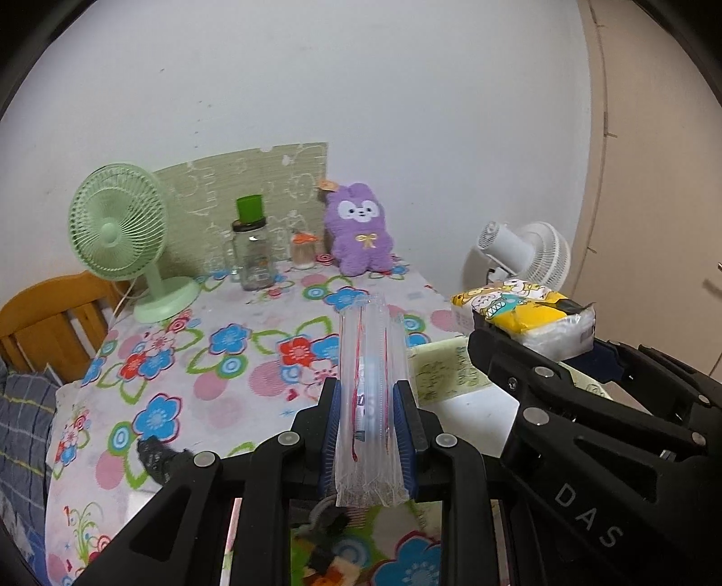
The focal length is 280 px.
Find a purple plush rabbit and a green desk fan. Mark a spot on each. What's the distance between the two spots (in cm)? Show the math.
Purple plush rabbit: at (354, 220), depth ≈ 56.6 cm
Green desk fan: at (131, 235), depth ≈ 32.2 cm
Offset across the image ≈ 36.8 cm
Depth offset = 56.6 - 32.2 = 24.4 cm
Distance = √(offset across the image² + depth offset²) = √(36.8² + 24.4²) = 44.2 cm
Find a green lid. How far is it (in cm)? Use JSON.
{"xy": [249, 206], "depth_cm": 45.8}
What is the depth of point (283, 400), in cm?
31.8
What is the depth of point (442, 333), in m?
0.43
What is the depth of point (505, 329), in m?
0.11
